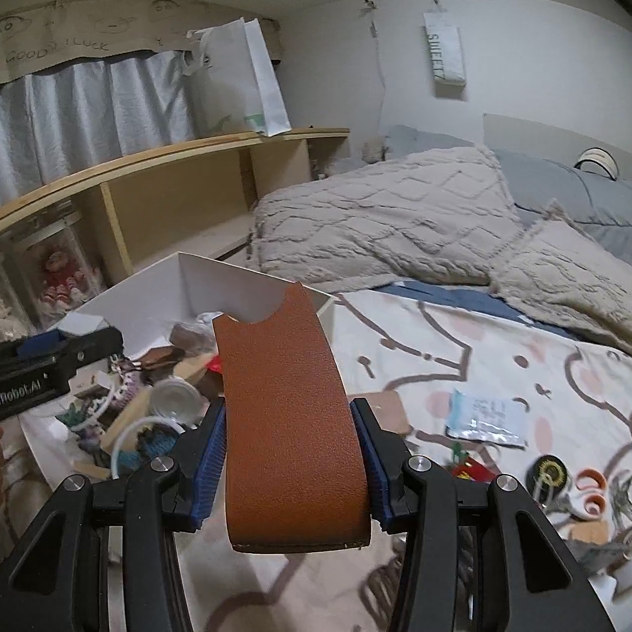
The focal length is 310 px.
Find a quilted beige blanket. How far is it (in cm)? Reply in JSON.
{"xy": [413, 223], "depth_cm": 56.8}
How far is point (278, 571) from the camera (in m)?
0.192
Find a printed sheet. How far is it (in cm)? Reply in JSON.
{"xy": [462, 362], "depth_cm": 36.8}
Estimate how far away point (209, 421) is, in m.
0.097
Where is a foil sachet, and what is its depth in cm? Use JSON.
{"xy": [486, 418], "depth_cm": 27.8}
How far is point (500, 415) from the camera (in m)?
0.274
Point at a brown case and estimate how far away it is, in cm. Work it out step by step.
Position in the image: (287, 423)
Endpoints: (225, 422), (351, 414)
Size in pixels = √((351 − 225)² + (422 − 414)²) = 126 px
Real size ≈ 4.2 cm
Distance from the camera = focal length × real size / size in pixels = 310 × 4.2 / 126 = 10.3 cm
